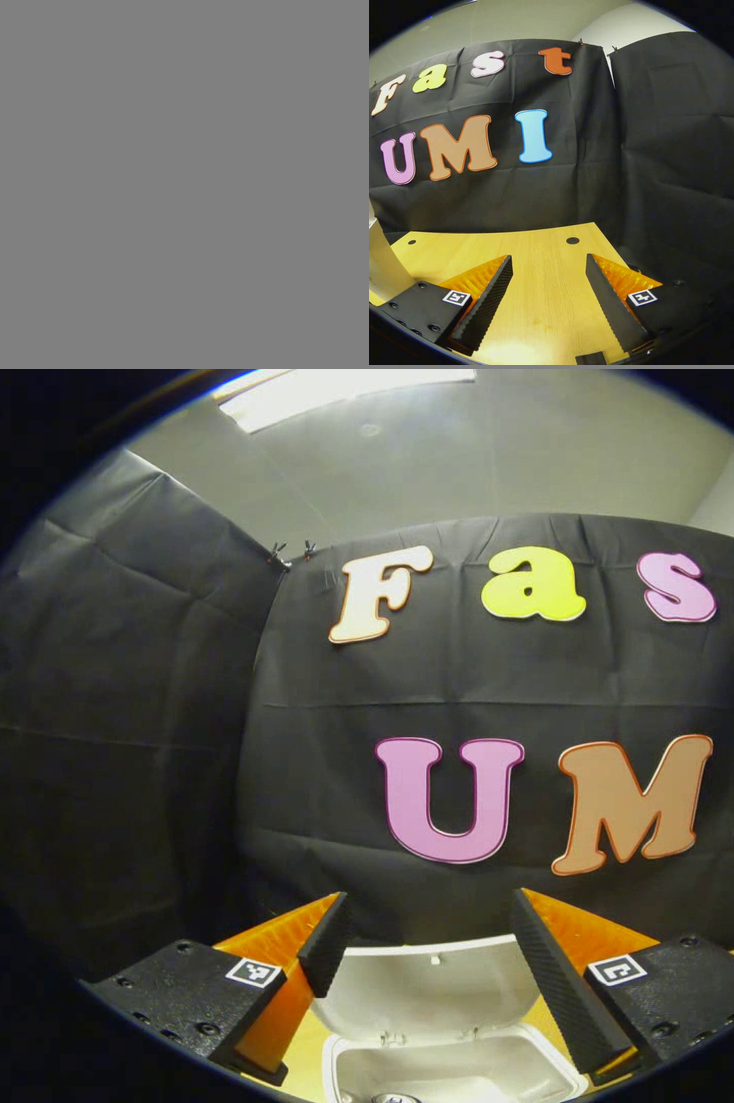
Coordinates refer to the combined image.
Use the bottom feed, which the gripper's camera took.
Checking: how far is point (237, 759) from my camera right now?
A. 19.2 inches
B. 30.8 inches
B
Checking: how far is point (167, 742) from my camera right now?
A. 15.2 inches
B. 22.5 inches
B
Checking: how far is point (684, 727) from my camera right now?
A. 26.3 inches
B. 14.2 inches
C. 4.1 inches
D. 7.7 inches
B
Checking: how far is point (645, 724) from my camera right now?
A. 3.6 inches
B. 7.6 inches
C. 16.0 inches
C
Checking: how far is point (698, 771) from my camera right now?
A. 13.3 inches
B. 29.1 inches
A
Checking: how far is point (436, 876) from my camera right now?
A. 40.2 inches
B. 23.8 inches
B
